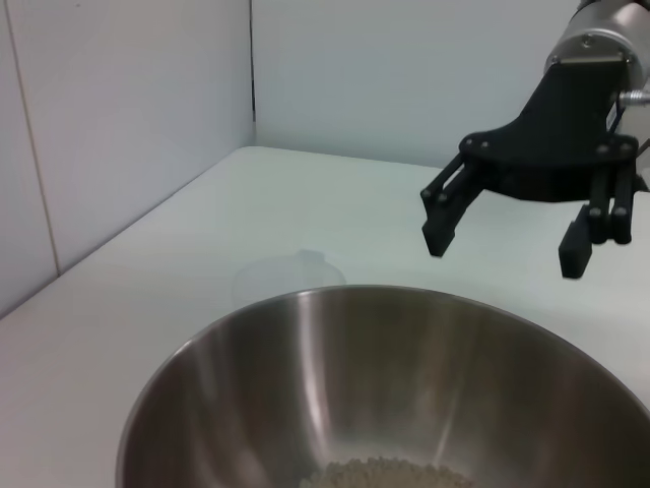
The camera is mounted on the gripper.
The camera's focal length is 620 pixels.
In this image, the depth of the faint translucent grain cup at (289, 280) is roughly 53.1 cm.
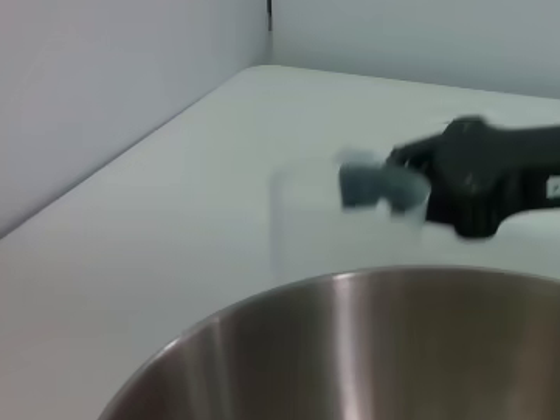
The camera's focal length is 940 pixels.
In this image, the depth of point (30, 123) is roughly 57.9 cm.
